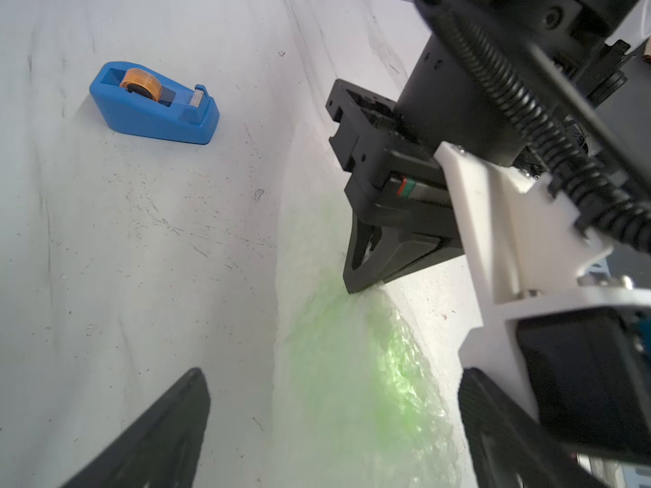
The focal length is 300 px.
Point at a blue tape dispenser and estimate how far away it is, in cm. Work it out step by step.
Pixel: (146, 105)
Edges: (143, 136), (163, 76)
Size in the image = √((163 - 143)² + (136 - 76)²) = 63 px
Physical size ≈ 6.6 cm
Distance = focal length · physical size / size in the image = 300 · 6.6 / 63 = 31.4 cm
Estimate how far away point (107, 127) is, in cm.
34.5
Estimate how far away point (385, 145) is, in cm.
11.6
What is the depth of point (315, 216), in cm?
33.6
